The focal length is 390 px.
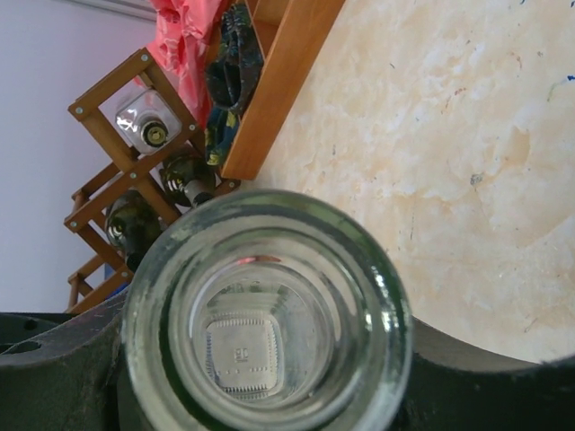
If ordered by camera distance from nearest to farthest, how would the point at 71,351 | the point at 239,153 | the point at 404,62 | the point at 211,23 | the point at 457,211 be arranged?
the point at 71,351, the point at 457,211, the point at 404,62, the point at 239,153, the point at 211,23

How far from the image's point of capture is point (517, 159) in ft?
0.680

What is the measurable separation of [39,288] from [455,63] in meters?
0.785

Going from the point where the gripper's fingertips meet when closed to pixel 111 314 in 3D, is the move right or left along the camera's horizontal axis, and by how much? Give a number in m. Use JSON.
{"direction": "left", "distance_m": 0.029}

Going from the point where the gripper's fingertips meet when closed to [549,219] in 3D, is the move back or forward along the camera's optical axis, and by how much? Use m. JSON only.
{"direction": "forward", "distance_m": 0.042}

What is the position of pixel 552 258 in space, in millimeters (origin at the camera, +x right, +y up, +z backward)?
(124, -20, -188)

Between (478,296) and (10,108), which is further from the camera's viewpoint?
(10,108)

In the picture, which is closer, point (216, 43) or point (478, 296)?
point (478, 296)

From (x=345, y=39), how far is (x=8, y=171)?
0.681 m

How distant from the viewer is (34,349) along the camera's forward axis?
67 mm

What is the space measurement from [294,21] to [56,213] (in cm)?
61.8

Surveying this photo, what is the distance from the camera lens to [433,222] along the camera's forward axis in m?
0.254

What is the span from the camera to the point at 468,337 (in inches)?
8.84

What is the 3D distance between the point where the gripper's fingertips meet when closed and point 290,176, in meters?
0.300

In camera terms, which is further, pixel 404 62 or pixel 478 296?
pixel 404 62

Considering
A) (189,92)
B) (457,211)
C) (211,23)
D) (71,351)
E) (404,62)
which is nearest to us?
(71,351)

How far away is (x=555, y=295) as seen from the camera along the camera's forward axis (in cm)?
18.6

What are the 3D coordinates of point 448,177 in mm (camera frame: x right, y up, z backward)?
(99, 23, -245)

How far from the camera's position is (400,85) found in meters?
0.290

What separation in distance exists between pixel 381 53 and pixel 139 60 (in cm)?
31.2

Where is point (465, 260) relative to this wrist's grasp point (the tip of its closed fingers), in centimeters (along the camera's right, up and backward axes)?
(11.6, -0.5, -8.2)

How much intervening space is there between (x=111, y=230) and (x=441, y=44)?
0.448 metres

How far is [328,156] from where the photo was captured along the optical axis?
370 mm

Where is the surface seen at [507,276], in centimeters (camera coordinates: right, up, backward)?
(11.4, -3.2, -20.7)

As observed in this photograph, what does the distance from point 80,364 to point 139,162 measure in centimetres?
49.2

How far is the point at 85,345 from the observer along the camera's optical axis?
2.80 inches

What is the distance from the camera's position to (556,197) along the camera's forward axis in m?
0.188
